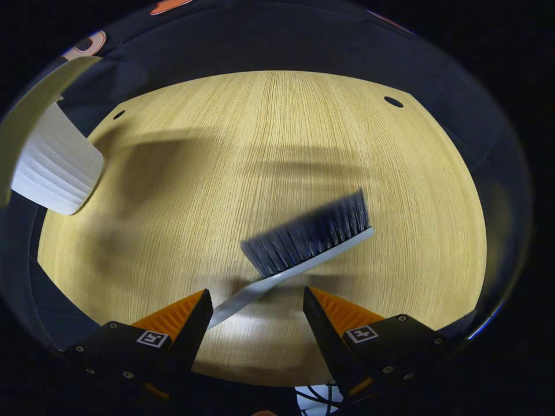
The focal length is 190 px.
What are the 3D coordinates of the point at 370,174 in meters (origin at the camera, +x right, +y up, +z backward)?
(0.117, 0.046, -0.206)

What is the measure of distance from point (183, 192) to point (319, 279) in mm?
188

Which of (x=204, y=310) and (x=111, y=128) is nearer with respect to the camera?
(x=204, y=310)

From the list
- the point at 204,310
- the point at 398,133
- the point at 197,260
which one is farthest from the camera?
the point at 398,133

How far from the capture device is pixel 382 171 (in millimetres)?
208

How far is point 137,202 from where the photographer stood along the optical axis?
200 millimetres

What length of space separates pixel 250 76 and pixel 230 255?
1.470 ft

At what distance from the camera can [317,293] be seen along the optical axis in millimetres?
129

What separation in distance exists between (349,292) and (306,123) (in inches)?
9.94

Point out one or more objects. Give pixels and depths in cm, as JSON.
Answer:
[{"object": "desk", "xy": [226, 144], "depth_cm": 23.3}]

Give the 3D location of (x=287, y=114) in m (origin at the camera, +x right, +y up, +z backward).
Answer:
(0.020, 0.168, -0.258)

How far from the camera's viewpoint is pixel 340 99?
0.920ft

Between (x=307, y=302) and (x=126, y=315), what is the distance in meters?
0.225

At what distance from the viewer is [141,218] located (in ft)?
0.621

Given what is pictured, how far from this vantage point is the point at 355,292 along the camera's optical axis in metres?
0.151

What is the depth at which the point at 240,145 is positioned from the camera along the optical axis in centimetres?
23.1

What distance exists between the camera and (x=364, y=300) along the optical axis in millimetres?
147

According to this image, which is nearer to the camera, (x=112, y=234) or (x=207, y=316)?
(x=207, y=316)
